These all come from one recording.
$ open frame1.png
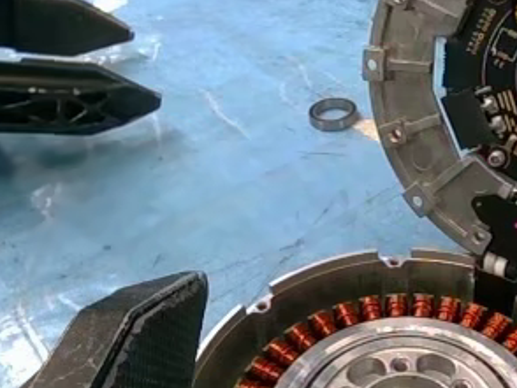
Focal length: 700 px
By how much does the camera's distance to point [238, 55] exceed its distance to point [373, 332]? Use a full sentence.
From the viewpoint, point [238, 55] is farther than point [373, 332] by approximately 19.1 centimeters.
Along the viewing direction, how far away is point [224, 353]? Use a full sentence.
The estimated depth of point [224, 353] from the camera is 15.3 centimeters.
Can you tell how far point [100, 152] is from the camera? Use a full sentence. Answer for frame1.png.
The distance from the camera to point [100, 152] is 29.0 centimeters.
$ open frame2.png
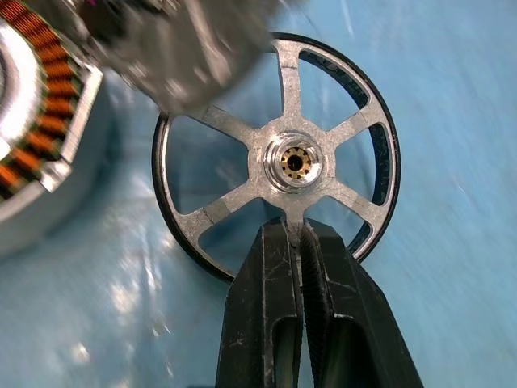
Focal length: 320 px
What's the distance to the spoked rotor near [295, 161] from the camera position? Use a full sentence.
The spoked rotor near [295, 161] has a depth from the camera of 9.9 centimeters.
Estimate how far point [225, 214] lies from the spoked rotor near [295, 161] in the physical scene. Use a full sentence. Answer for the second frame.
The vector from the spoked rotor near [295, 161] to point [225, 214] has a length of 2.7 centimeters.
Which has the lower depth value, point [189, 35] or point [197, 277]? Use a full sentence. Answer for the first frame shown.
Comparing how far point [189, 35] and point [197, 277] are from the camera, the nearer is point [197, 277].
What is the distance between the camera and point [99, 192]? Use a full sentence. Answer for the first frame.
The depth of point [99, 192] is 26.6 centimeters.
